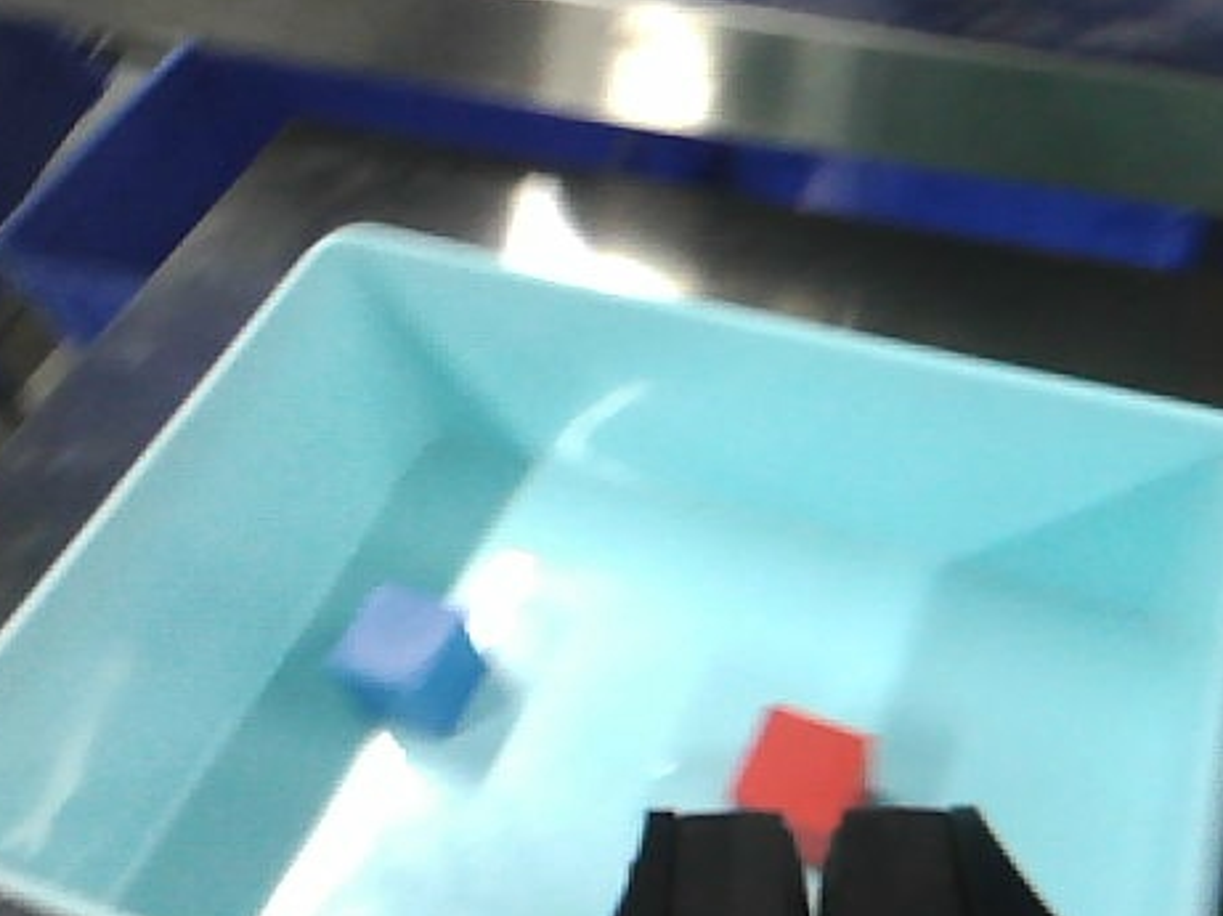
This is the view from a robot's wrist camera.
The small blue cube @ x=412, y=665 measures 0.05 m across.
Of the red cube @ x=805, y=765 and the turquoise tub, the lower depth value goes to the red cube.
A string stretched from the red cube @ x=805, y=765 to the small blue cube @ x=412, y=665 would measure 0.13 m.
